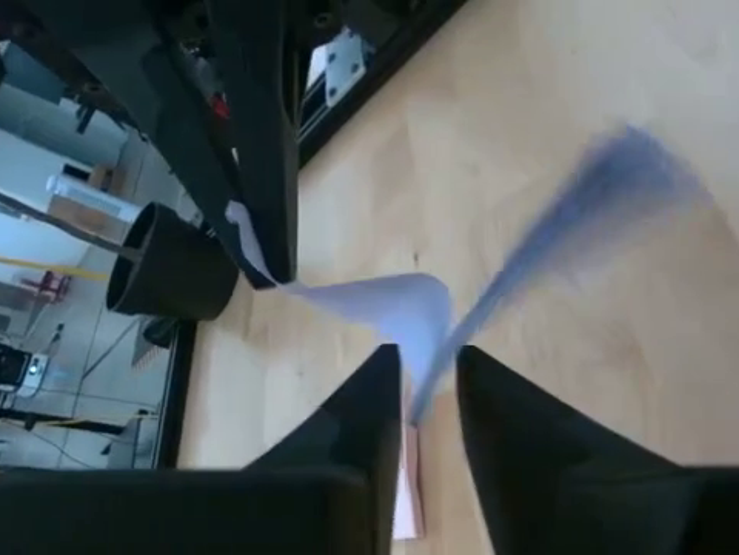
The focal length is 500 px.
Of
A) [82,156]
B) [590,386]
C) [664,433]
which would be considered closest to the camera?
[664,433]

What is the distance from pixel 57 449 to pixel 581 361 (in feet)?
11.975

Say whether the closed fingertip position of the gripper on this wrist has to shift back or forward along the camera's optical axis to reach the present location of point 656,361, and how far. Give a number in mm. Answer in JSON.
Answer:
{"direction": "forward", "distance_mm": 74}

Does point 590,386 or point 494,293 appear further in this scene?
point 494,293

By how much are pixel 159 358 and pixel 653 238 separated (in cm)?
342.8

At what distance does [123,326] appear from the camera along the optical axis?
385.8 centimetres

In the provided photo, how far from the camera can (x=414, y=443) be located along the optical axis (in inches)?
10.29

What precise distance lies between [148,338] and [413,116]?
0.423m

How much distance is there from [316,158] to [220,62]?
386 mm

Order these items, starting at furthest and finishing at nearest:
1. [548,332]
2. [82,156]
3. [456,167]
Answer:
[82,156] > [456,167] > [548,332]

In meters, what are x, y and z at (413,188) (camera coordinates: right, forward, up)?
(0.030, 0.342, 0.061)

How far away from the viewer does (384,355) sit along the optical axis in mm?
101

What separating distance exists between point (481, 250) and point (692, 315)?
0.114 meters

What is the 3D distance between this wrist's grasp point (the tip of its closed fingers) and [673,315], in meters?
0.127

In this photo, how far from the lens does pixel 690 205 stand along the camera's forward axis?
0.193 metres

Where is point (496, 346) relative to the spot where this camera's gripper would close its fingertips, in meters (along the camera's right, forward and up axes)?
(0.049, 0.134, -0.014)

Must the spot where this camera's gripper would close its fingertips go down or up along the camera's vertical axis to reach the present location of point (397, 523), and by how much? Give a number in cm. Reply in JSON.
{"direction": "down", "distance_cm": 10.2}

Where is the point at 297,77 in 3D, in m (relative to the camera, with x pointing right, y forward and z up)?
(-0.018, 0.128, 0.051)

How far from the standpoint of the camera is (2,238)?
4.096m

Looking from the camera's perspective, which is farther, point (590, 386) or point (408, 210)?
point (408, 210)

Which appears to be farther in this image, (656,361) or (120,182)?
(120,182)

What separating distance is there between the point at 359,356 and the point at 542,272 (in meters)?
0.136

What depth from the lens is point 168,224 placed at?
0.492 m

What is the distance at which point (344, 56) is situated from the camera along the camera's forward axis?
448 millimetres

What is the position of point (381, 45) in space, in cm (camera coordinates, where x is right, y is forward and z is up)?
(1.0, 40.8, 18.9)

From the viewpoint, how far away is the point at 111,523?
0.037m

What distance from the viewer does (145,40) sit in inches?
3.93
